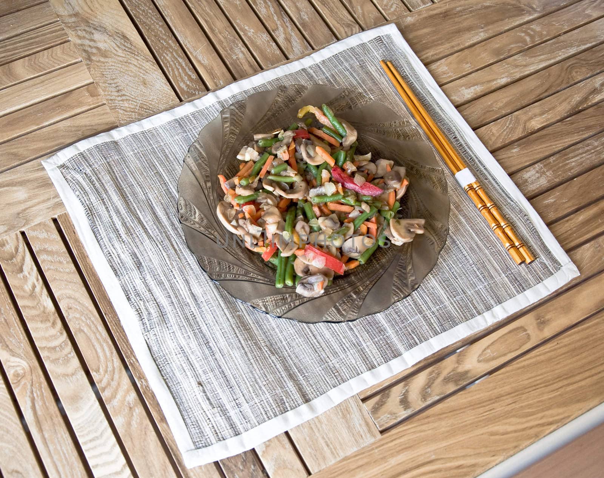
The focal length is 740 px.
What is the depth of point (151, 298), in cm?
70.0
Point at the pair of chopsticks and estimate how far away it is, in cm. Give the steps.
Pixel: (461, 170)
Edges: (383, 60), (528, 263)
Size in pixels = sqrt((528 - 383)^2 + (263 - 60)^2) = 249 px
Physical size: about 25.6 cm
Depth = focal length * physical size / size in pixels = 740 * 25.6 / 249 = 76.1 cm
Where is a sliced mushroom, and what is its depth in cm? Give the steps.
Pixel: (311, 269)
Edges: (293, 265), (333, 274)
Size in pixels = sqrt((333 - 293)^2 + (274 - 265)^2) = 41 px
Physical size: about 3.5 cm
Depth = focal length * physical size / size in pixels = 740 * 3.5 / 41 = 63.2 cm
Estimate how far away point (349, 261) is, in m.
0.661
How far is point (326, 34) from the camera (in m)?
0.866
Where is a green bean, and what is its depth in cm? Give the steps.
Pixel: (279, 270)
Edges: (279, 288), (280, 249)
Size in pixels = sqrt((280 - 279)^2 + (288 - 249)^2) = 39 px
Physical size: about 3.4 cm
Depth = focal length * physical size / size in pixels = 740 * 3.4 / 39 = 64.5 cm
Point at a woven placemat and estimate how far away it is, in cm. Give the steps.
Pixel: (243, 344)
Edges: (105, 282), (555, 242)
Size in pixels = sqrt((555 - 105)^2 + (282 - 242)^2) = 452 px
Physical size: about 43.2 cm
Depth = focal length * physical size / size in pixels = 740 * 43.2 / 452 = 70.7 cm
